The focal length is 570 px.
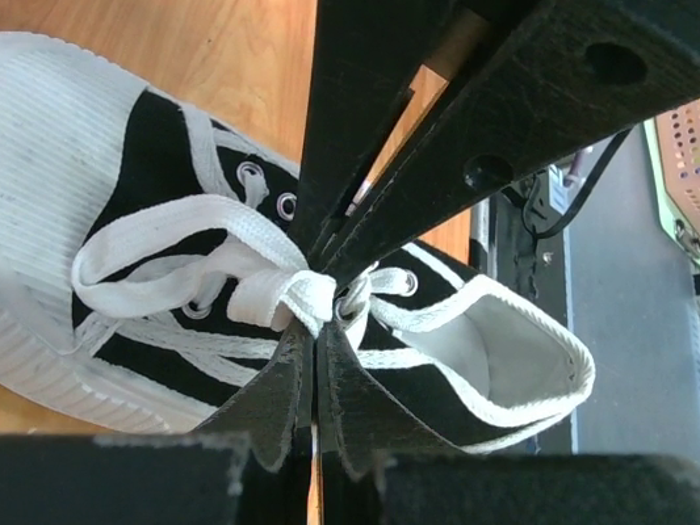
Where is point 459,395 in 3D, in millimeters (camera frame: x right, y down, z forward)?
(35, 43, 184)

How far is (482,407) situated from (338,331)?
77 millimetres

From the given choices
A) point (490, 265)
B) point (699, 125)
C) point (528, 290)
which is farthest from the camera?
point (699, 125)

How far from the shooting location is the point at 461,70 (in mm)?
94

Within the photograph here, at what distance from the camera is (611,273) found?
52.9 centimetres

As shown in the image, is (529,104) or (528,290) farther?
(528,290)

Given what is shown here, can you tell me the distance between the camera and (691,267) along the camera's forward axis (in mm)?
768

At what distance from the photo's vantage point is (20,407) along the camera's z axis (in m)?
0.153

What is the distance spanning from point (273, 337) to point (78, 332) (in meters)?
0.053

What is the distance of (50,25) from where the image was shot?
181mm

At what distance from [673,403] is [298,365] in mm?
596

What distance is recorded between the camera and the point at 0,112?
0.125 metres

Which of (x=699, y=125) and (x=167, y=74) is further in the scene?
(x=699, y=125)

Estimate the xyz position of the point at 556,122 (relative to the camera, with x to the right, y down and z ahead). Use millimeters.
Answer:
(30, -20, 84)

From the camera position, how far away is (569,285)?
447 millimetres

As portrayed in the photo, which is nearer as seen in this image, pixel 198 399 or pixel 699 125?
pixel 198 399

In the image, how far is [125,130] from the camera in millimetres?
147

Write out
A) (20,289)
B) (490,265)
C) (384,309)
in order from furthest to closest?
(490,265), (384,309), (20,289)

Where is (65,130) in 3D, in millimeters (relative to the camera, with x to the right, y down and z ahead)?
(-70, -33, 136)

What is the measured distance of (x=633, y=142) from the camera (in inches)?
26.80

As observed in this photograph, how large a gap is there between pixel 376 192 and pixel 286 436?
5.5 centimetres

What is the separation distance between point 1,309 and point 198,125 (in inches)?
2.82
